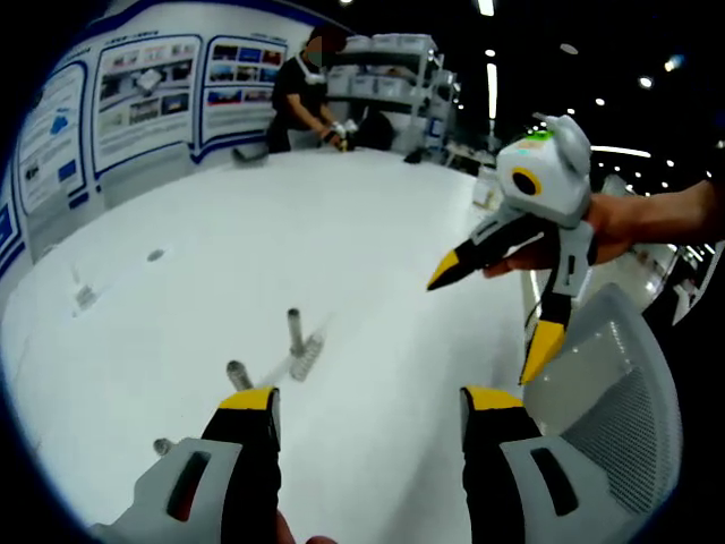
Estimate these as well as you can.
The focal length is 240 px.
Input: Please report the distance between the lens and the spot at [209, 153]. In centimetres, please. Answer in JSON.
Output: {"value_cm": 163.2}
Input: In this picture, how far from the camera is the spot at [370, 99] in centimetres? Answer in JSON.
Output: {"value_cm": 190.4}
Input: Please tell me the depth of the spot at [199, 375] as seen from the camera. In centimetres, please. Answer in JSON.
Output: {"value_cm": 18.2}
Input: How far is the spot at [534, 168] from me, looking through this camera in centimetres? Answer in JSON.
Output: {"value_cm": 12.5}
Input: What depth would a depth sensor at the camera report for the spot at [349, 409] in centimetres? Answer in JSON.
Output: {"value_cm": 19.1}
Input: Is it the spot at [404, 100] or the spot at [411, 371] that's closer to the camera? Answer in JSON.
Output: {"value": "spot at [411, 371]"}
